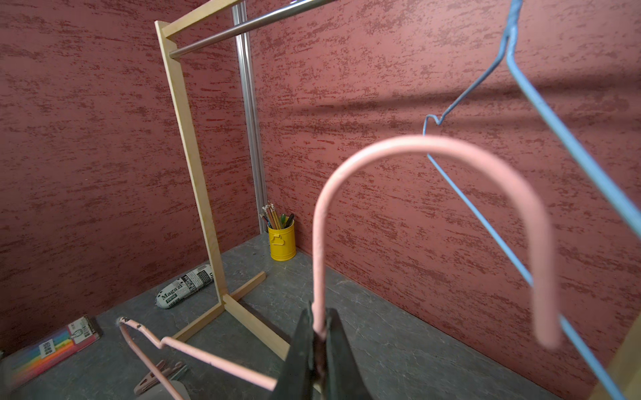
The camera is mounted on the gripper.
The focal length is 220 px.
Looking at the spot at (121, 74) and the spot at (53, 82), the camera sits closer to the spot at (53, 82).
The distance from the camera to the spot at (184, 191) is seventy-four centimetres.
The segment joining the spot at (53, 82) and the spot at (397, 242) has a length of eighty-six centimetres.
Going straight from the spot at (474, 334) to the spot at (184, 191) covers eighty-six centimetres.
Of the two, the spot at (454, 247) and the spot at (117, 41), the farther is the spot at (117, 41).
